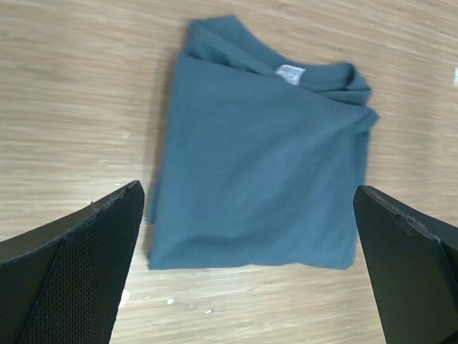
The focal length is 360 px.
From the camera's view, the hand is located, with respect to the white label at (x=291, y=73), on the left.
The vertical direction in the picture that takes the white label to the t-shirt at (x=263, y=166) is down.
